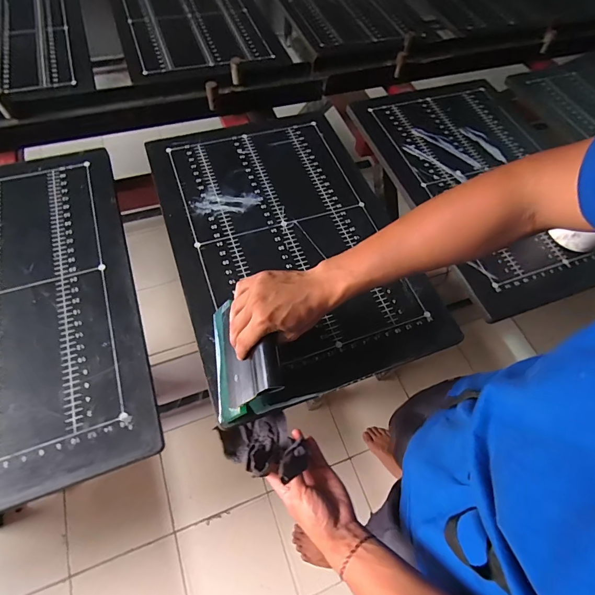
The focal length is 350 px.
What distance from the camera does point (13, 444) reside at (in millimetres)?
447

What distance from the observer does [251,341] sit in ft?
1.367

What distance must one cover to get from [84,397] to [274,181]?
493 millimetres

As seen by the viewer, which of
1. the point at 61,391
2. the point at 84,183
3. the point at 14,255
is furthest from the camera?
the point at 84,183

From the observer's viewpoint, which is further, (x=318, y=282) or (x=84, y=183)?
(x=84, y=183)

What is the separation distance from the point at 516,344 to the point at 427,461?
124.9cm

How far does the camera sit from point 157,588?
3.535 ft

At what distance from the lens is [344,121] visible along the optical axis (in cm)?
106.4

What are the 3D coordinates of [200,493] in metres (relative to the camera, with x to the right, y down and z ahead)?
(-0.328, 0.663, 1.200)

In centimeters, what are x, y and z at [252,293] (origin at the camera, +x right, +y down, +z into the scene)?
(-5.2, -0.5, 41.6)

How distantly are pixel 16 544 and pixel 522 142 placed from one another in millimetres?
1777

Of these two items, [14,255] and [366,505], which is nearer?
[14,255]

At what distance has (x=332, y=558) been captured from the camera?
1.354 ft

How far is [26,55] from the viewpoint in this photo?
867 mm

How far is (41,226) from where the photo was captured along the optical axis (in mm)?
621

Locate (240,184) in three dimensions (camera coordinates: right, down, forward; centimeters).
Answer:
(-11.4, -22.5, 70.3)

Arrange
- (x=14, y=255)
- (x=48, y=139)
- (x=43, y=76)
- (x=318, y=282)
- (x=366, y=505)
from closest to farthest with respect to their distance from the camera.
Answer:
(x=318, y=282), (x=14, y=255), (x=48, y=139), (x=43, y=76), (x=366, y=505)

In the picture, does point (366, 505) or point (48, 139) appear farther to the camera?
point (366, 505)

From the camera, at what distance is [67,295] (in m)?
0.554

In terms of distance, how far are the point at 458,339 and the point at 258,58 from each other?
34.24 inches

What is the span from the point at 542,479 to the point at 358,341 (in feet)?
0.992

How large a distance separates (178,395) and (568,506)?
48.06 inches

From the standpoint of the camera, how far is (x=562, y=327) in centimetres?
62.3
